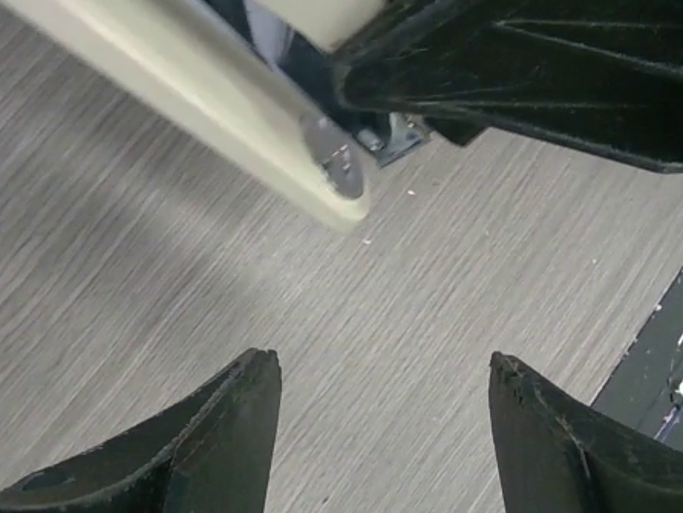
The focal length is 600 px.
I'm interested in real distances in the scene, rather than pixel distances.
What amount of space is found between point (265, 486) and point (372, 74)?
0.302 ft

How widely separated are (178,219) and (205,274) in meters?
0.027

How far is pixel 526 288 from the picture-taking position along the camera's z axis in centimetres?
33.1

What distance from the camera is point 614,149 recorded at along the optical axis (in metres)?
0.128

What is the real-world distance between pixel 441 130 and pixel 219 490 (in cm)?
10.1

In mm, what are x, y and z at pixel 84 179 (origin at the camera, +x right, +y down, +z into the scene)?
(-106, -32, 262)

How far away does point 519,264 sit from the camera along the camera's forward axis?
0.329m

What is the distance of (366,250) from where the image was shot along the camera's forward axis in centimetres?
30.1

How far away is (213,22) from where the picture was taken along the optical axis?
138mm

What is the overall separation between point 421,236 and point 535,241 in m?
0.071

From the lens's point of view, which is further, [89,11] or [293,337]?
[293,337]

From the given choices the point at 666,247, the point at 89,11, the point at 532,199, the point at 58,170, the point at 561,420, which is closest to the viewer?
the point at 561,420

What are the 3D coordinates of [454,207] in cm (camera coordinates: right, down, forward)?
(6.0, -2.6, 31.5)

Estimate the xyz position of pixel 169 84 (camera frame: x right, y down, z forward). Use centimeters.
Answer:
(-3.5, -3.5, 12.9)

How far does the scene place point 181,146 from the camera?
10.76 inches

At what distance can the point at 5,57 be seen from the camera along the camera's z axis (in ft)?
0.828

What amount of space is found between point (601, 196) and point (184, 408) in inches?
12.07

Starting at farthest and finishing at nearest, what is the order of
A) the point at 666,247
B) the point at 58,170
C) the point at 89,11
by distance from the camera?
the point at 666,247, the point at 58,170, the point at 89,11

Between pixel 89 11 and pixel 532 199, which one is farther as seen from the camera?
pixel 532 199

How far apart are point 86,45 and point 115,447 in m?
0.077

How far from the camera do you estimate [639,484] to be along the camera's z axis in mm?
61

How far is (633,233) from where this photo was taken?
1.162 ft

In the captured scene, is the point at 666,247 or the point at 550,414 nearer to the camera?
the point at 550,414
